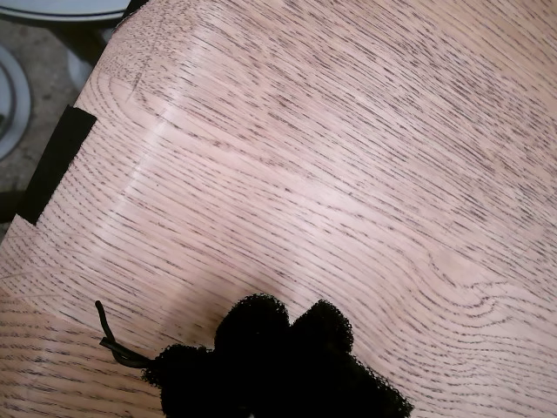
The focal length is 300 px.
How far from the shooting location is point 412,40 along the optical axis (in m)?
0.124

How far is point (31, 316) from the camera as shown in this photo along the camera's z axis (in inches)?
3.88

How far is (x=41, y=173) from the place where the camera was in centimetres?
10.3

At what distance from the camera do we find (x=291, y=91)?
5.44 inches

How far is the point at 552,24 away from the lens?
0.540 feet
